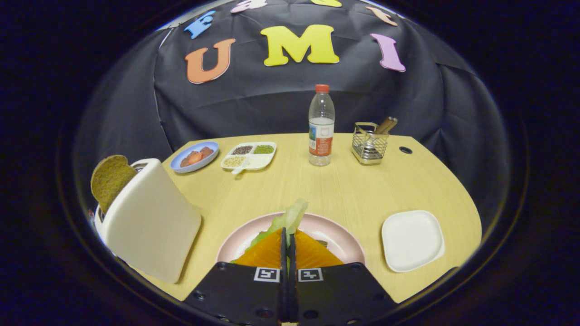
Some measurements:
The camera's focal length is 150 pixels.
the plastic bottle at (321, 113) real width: 5.8 cm
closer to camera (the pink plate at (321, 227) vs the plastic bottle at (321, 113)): the pink plate
